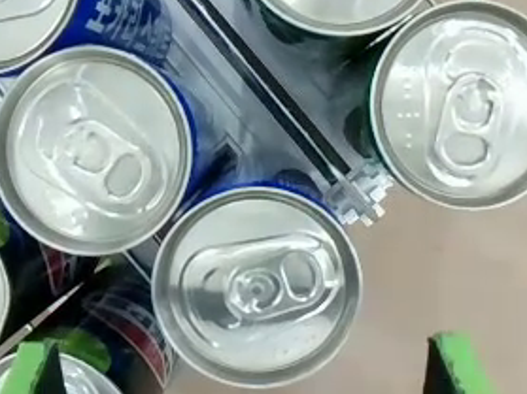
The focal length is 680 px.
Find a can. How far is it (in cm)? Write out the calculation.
Position in the image: (95, 151)
Edges: (21, 81), (164, 224)
Span in pixels = √((164 − 21)² + (224 − 81)²) = 202 px
True span ≈ 5.1 cm
Distance = focal length × true span / span in pixels = 680 × 5.1 / 202 = 17.2 cm
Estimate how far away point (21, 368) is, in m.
0.12
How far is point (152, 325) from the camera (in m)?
0.23
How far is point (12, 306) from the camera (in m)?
0.19
